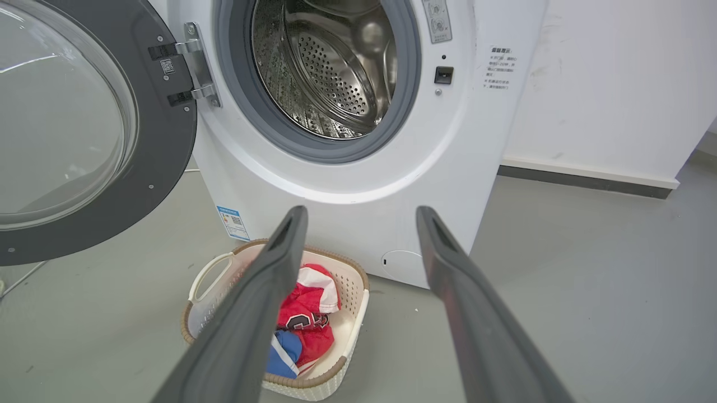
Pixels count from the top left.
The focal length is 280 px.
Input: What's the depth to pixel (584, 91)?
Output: 78.9 centimeters
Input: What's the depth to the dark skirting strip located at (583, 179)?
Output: 92.6 centimeters
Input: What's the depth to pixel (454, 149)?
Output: 40.5 centimeters
